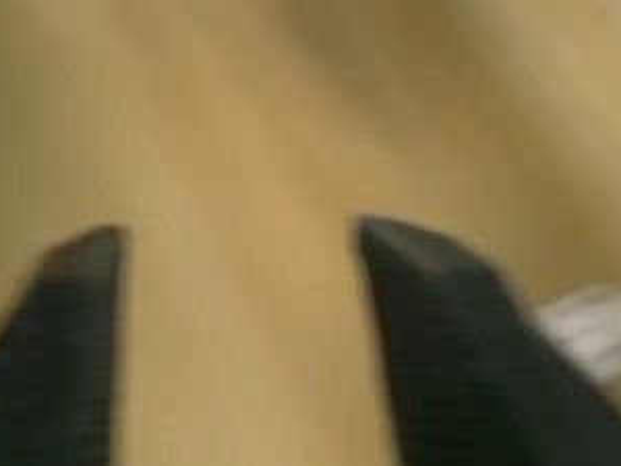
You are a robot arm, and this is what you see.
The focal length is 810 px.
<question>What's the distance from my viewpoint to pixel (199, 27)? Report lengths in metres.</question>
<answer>0.291 m.</answer>
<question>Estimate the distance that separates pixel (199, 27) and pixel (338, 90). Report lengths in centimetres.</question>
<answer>5.6 cm.</answer>
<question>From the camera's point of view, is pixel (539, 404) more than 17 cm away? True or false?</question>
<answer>False.</answer>
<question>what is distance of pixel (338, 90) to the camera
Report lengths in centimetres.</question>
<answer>29.7 cm.</answer>
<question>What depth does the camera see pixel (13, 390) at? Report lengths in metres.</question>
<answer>0.065 m.</answer>
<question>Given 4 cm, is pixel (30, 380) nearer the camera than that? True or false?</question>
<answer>False.</answer>
